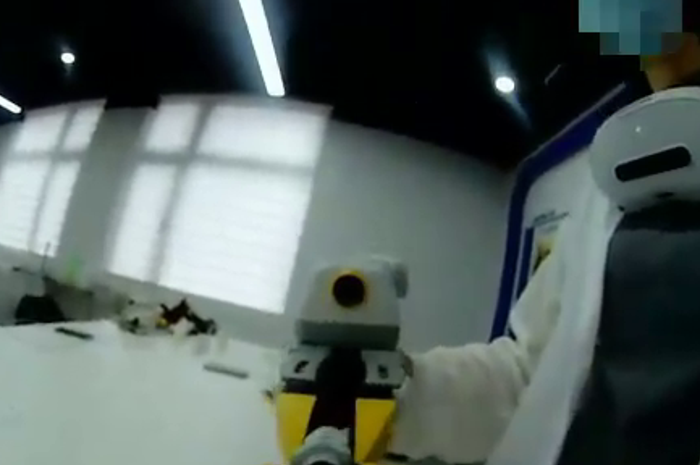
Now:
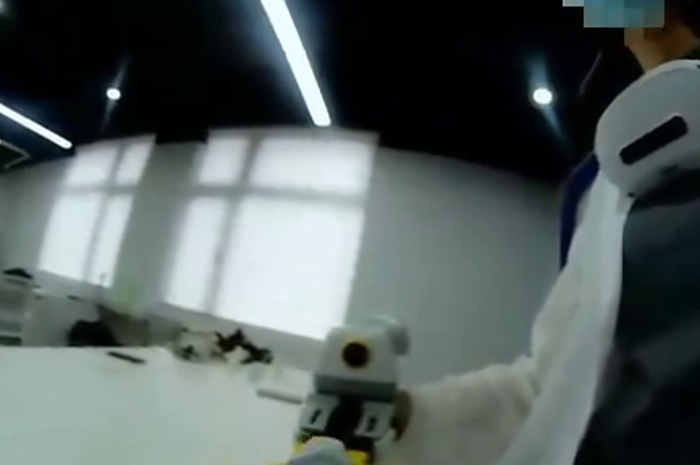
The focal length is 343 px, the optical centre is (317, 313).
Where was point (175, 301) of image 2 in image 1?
[120, 270]
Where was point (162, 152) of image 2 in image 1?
[111, 117]
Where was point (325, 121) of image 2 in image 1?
[279, 92]
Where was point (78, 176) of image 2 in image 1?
[26, 143]
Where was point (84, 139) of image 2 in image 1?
[34, 104]
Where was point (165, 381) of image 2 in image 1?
[116, 360]
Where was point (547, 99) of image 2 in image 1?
[509, 87]
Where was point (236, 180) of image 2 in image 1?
[185, 147]
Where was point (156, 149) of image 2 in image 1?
[105, 114]
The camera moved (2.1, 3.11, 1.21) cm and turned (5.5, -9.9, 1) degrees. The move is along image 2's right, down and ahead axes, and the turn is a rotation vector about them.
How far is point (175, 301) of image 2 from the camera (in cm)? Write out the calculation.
Match in image 1: (120, 270)
Lens distortion: too large to triangulate
Depth by eye ≈ 276.4 cm
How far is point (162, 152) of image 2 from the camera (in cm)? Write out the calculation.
Match in image 1: (111, 117)
Lens distortion: too large to triangulate
Depth by eye ≈ 291.3 cm
